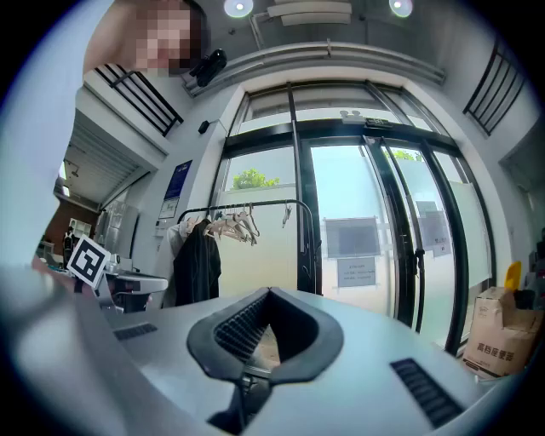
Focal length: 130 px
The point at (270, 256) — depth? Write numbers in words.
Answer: one hundred centimetres
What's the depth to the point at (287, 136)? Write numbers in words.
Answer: one hundred twenty-eight centimetres
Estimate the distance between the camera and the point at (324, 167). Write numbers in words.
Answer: one hundred eleven centimetres
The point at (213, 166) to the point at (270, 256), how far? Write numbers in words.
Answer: one hundred thirteen centimetres
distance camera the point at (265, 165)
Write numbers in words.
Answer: one hundred thirty-five centimetres
